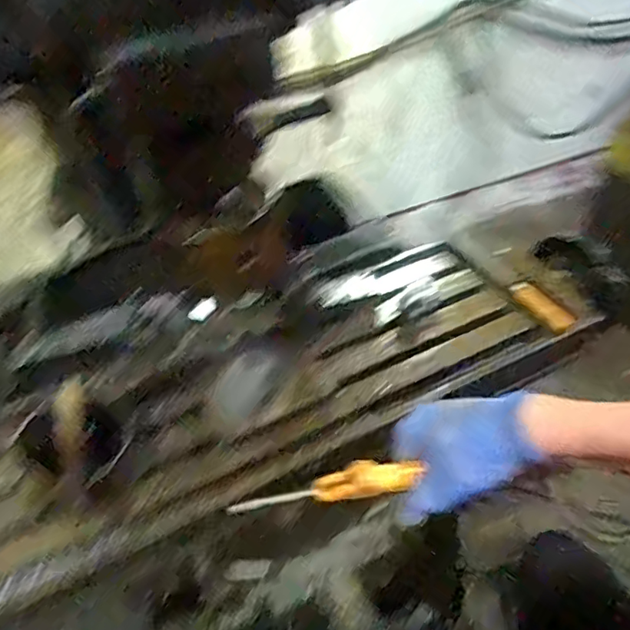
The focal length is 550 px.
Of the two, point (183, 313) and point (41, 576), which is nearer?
point (41, 576)

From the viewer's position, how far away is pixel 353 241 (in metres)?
0.823

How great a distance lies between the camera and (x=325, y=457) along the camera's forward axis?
21.91 inches

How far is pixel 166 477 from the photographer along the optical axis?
1.745ft

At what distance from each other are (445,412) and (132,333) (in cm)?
34.8

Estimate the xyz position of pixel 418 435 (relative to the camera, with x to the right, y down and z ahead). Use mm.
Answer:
(76, 88, 406)

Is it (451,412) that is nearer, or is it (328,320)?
(451,412)

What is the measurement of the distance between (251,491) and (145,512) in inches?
3.91

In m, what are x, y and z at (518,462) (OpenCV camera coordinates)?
(0.136, 0.098, 0.370)

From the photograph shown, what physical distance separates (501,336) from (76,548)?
499 millimetres

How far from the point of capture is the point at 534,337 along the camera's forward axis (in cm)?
63.2

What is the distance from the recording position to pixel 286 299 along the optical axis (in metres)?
0.646

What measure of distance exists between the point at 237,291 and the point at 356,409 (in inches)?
7.46

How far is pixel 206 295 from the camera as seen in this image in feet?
2.034

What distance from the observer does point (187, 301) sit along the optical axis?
2.011ft

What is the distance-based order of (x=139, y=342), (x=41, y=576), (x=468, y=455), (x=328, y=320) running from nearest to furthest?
(x=468, y=455) < (x=41, y=576) < (x=139, y=342) < (x=328, y=320)

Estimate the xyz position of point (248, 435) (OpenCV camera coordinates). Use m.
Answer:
(-0.067, 0.121, 0.557)

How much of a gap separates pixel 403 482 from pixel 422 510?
25 millimetres

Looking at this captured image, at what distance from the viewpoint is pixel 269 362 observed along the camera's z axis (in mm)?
626

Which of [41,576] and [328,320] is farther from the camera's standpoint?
[328,320]

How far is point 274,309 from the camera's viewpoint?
2.096ft

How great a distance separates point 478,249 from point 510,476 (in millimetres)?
449

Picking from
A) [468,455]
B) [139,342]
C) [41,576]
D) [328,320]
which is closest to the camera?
[468,455]
